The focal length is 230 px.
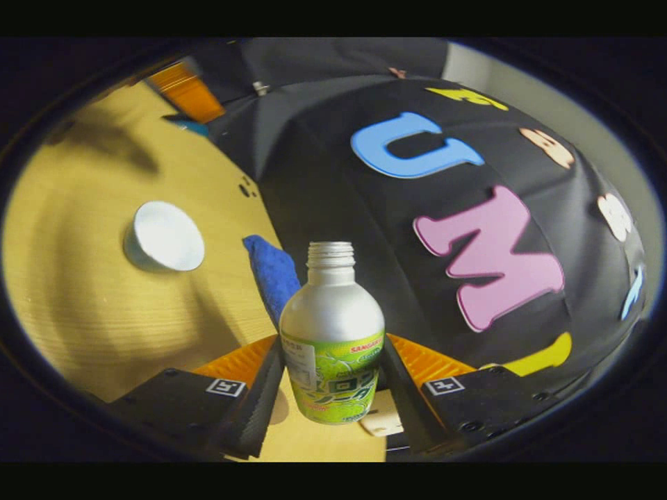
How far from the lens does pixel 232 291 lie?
275 mm

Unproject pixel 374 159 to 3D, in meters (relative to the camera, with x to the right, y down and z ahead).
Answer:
(0.100, -0.251, 0.493)

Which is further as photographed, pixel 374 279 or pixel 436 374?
pixel 374 279

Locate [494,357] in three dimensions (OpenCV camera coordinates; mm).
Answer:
(393, 292, 373)

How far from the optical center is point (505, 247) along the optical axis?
1.279 feet

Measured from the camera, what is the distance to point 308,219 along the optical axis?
560 millimetres

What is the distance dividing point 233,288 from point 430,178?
47.5cm

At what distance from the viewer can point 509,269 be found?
38.3 centimetres

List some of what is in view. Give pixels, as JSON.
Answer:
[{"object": "worktop", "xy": [94, 305]}, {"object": "open teacup", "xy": [164, 236]}]

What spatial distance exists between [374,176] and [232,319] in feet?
1.49

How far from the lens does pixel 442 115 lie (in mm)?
435

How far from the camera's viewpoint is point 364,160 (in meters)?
0.50

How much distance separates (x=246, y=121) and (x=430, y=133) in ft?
1.57

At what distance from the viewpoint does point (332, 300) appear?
0.369 feet

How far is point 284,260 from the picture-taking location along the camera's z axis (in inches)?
16.88

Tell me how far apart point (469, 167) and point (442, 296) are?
0.35 metres

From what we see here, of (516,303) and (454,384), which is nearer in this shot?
(454,384)

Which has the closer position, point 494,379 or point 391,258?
point 494,379
